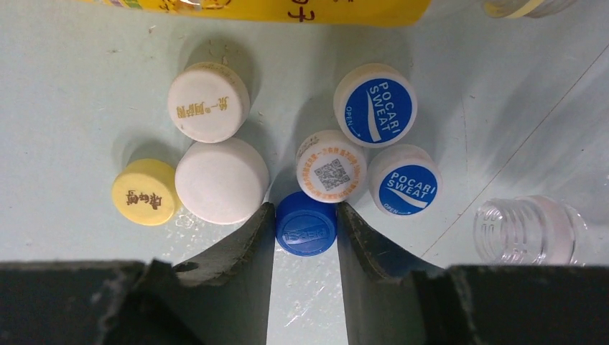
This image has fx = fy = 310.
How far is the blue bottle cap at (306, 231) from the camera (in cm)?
14.2
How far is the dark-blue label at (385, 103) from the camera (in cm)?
10.8
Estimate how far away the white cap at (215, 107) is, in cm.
11.1
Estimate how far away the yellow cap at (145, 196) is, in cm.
14.1
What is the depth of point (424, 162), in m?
0.12
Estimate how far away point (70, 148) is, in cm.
13.7
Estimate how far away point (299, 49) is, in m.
0.12
